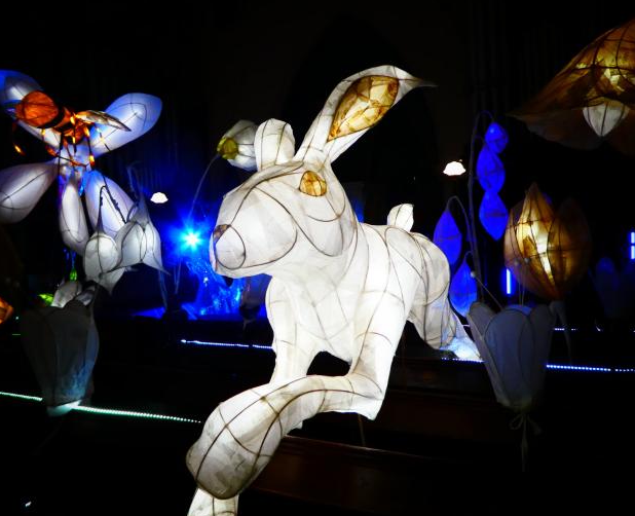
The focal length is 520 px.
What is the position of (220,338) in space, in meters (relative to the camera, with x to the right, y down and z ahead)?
(-0.51, 0.42, 2.73)

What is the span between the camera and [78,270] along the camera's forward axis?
10.6ft

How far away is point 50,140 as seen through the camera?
2.22 metres

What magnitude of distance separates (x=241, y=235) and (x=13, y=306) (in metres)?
1.32

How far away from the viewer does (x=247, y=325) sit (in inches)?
104

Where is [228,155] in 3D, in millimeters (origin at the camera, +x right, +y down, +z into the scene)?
(-228, -262, 1338)

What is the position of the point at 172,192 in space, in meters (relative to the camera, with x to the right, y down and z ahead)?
(-1.25, -0.56, 4.48)

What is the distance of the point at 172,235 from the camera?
420 cm

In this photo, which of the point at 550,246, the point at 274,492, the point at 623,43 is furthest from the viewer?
the point at 550,246

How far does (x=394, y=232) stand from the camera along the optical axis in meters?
1.28

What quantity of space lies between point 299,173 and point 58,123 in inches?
60.4

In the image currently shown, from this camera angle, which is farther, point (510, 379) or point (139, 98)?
point (139, 98)

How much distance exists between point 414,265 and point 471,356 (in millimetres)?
688

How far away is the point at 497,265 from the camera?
342 cm

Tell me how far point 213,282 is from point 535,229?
248cm

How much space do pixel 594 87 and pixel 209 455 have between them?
141 centimetres

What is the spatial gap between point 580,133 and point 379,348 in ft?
4.70

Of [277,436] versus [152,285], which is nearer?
[277,436]

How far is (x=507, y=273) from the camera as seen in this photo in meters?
3.16

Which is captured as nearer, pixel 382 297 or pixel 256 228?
pixel 256 228

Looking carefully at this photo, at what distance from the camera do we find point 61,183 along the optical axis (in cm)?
222

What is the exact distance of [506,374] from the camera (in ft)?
4.39

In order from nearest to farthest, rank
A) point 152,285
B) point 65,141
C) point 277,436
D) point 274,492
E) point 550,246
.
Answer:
1. point 277,436
2. point 274,492
3. point 550,246
4. point 65,141
5. point 152,285
